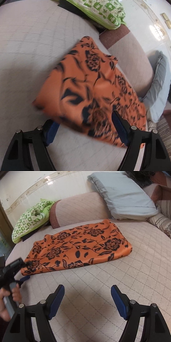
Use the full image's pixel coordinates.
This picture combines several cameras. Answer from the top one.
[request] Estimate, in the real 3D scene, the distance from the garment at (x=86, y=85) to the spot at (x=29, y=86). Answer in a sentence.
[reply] A straight line from the garment at (x=86, y=85) to the spot at (x=29, y=86) would be 9.2 centimetres long.
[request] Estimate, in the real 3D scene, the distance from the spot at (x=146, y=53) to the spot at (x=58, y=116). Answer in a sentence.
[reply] A straight line from the spot at (x=146, y=53) to the spot at (x=58, y=116) would be 88.4 centimetres long.
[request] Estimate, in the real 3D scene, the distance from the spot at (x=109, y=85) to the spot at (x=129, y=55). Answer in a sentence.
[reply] A straight line from the spot at (x=109, y=85) to the spot at (x=129, y=55) would be 36.5 centimetres long.
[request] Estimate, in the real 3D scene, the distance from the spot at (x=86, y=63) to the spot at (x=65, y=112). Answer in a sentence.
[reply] A straight line from the spot at (x=86, y=63) to the spot at (x=65, y=112) would be 10.8 centimetres long.
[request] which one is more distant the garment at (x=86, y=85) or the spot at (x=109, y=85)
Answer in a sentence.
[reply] As for the garment at (x=86, y=85) and the spot at (x=109, y=85), the farther away is the spot at (x=109, y=85).
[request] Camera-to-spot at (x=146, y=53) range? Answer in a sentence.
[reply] In this image, the depth of the spot at (x=146, y=53) is roughly 58.5 centimetres.
